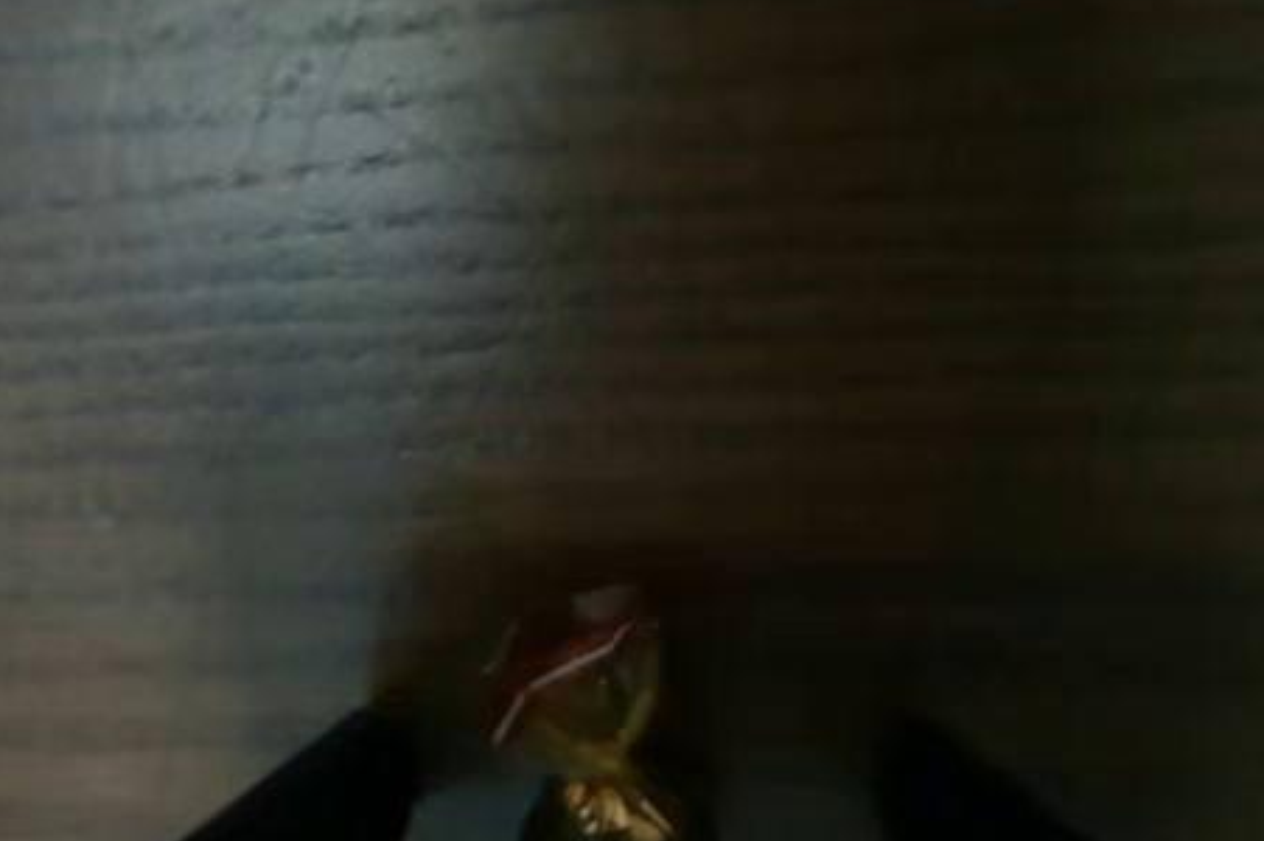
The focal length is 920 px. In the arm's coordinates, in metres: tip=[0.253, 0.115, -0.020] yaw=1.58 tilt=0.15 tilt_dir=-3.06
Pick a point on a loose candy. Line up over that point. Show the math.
Loose candy: pixel (595, 761)
Where the gripper would land: (656, 716)
Error right in the image ≈ -0.006 m
Error up in the image ≈ 0.007 m (measured in the arm's xy plane; from this camera angle, the point appears below the landing spot)
Image right, in the arm's axes = (cos(yaw), sin(yaw)) = (cos(1.58), sin(1.58)) = (-0.009, 1.000)
Image up, in the arm's axes = (-sin(yaw), cos(yaw)) = (-1.000, -0.009)
Move = error right × image right + error up × image up = -0.006 × (-0.009, 1.000) + 0.007 × (-1.000, -0.009) = (-0.007, -0.006) m
New position = tip + move = (0.253, 0.115) + (-0.007, -0.006) = (0.246, 0.109) m
Distance to move = √((-0.007)² + (-0.006)²) = 0.009 m
Already lined up (within 0.02 m)? 0.009 < 0.02, so yes
